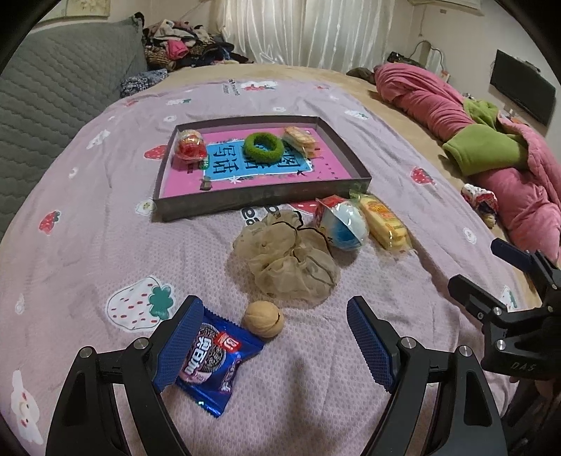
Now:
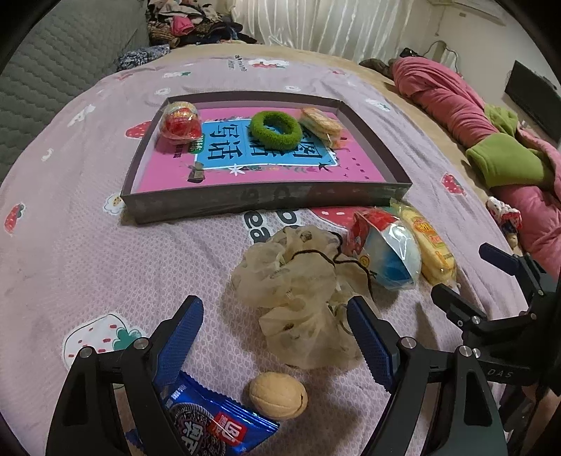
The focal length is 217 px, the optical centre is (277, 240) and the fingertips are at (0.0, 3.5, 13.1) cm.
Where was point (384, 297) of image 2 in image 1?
[343, 258]
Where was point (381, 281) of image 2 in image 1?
[336, 244]
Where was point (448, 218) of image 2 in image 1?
[412, 203]
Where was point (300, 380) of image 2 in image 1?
[280, 311]
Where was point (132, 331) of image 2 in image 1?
[164, 287]
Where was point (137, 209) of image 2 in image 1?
[165, 209]
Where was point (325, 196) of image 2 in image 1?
[301, 193]
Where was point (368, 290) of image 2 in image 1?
[327, 250]
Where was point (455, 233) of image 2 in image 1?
[419, 214]
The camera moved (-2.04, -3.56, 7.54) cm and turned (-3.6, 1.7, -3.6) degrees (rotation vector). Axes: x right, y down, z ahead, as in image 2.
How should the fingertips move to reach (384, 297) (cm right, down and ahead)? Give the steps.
Match in image 1: (343, 258)
Lens distortion: too large to triangulate
Estimated depth ≈ 15.4 cm
Right of the camera ≈ 8.6 cm
Down from the camera ≈ 4.6 cm
Offset = (right, down, depth) - fingertips = (8.6, 4.6, 15.4) - (0.0, 3.5, 13.1) = (8.6, 1.1, 2.3) cm
If I closed now, would that point be between the fingertips? no
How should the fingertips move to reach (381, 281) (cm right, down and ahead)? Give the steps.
Match in image 1: (336, 244)
Lens distortion: too large to triangulate
Estimated depth ≈ 13.7 cm
Right of the camera ≈ 7.3 cm
Down from the camera ≈ 2.9 cm
Offset = (right, down, depth) - fingertips = (7.3, 2.9, 13.7) - (0.0, 3.5, 13.1) = (7.3, -0.6, 0.6) cm
If I closed now, would that point be between the fingertips? no
